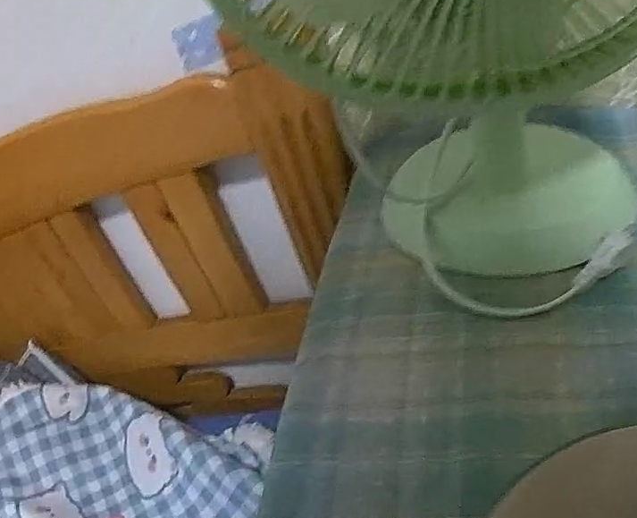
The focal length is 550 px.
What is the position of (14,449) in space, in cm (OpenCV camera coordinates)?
(-39.8, 19.7, 59.3)

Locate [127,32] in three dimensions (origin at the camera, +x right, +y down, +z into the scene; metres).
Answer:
(-0.186, -0.219, 0.465)

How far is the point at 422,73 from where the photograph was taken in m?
0.207

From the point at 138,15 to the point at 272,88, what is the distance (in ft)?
0.513

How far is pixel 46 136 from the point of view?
20.36 inches

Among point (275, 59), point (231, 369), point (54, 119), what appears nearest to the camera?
point (275, 59)

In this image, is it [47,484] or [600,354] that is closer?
[600,354]

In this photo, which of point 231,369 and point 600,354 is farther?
point 231,369

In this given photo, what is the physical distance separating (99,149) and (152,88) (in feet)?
0.265

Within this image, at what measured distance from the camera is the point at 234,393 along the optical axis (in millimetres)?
740

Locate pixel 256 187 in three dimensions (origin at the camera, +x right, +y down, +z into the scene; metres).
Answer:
(-0.062, -0.072, 0.543)

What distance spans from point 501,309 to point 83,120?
435 mm

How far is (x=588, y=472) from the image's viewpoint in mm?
132

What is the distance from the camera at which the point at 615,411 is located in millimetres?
215

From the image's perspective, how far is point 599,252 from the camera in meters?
0.275

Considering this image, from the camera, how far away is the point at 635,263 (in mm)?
285

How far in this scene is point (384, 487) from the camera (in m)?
0.222

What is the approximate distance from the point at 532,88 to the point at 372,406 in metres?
0.167

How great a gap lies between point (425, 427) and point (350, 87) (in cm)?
15.5

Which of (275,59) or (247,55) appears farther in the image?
(247,55)

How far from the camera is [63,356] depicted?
0.749 meters

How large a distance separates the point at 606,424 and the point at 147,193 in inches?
18.79

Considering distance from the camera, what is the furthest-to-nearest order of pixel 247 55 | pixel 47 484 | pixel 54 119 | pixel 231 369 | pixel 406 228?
pixel 231 369 > pixel 47 484 > pixel 54 119 > pixel 247 55 > pixel 406 228
